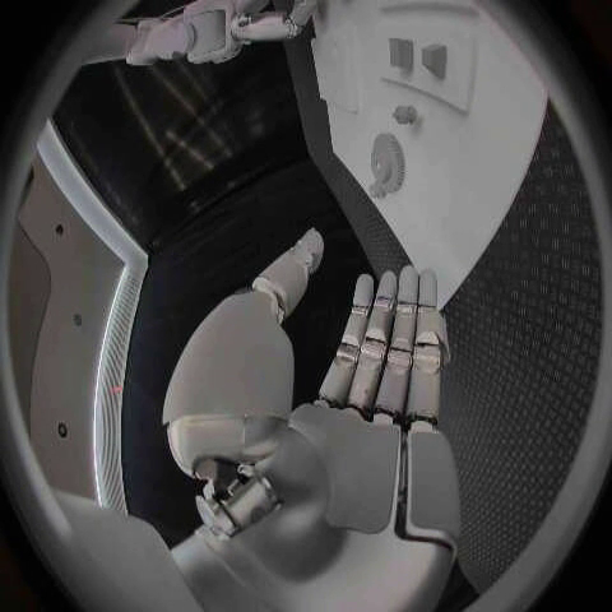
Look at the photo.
Question: What distance is there between the point at (281, 237) and the gear at pixel (386, 161)?
(a) 63.7 inches
(b) 38.1 inches
Answer: b

Question: Which is further into the scene, the point at (426, 184) or the gear at pixel (386, 161)?
(a) the point at (426, 184)
(b) the gear at pixel (386, 161)
Answer: b

Question: Quick one: depth of the point at (249, 188)?
(a) 37.5 inches
(b) 58.6 inches
Answer: b

Question: Is it the point at (221, 253) or the point at (370, 140) that's farther from the camera?
(a) the point at (221, 253)
(b) the point at (370, 140)
Answer: a

Question: Distance of the point at (426, 184) relative to the point at (221, 253)?
(a) 101.2 inches
(b) 50.8 inches
Answer: b

Question: Distance from camera to the point at (281, 237): does it exceed 27 inches?
(a) No
(b) Yes
Answer: b

